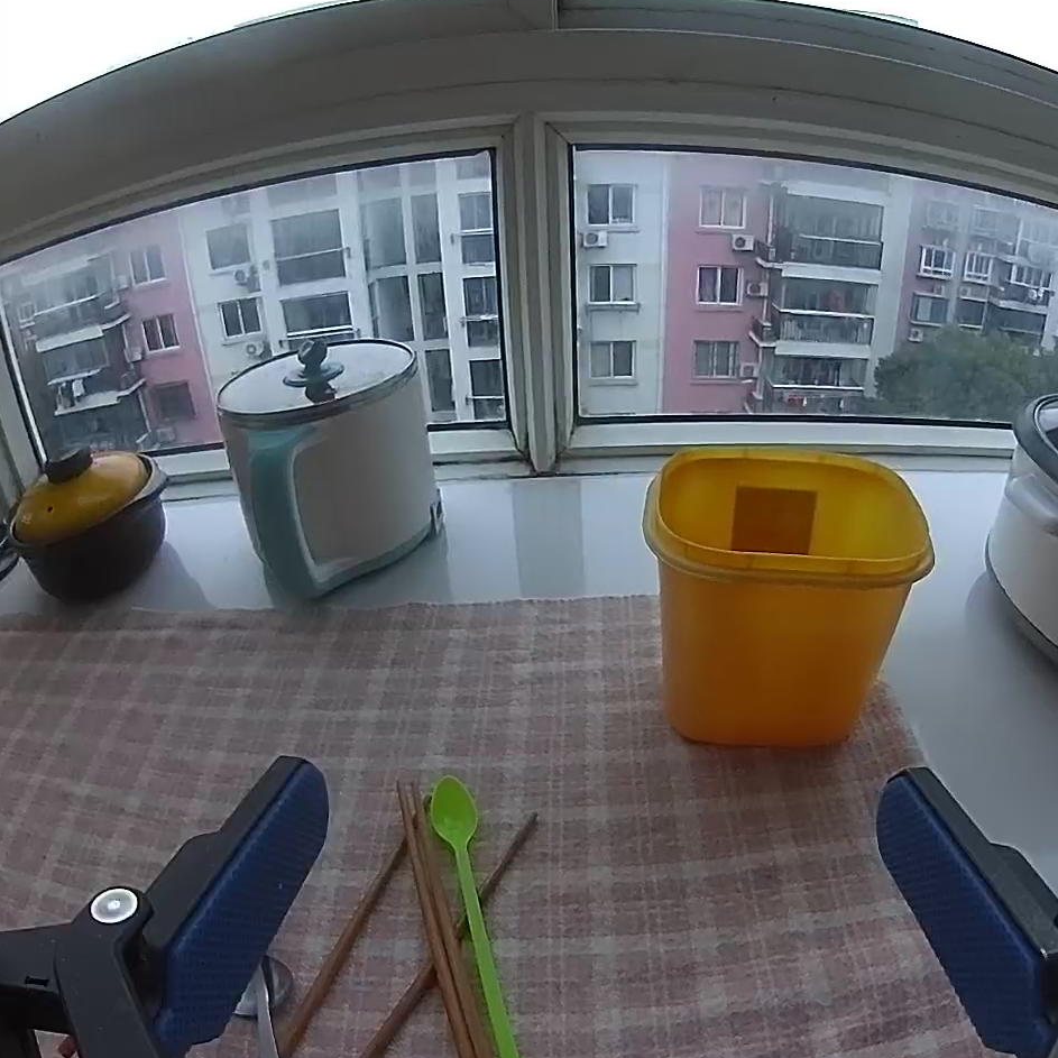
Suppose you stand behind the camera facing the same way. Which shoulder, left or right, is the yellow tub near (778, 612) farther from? Left
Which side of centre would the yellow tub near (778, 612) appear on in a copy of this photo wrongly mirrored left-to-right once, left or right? Left
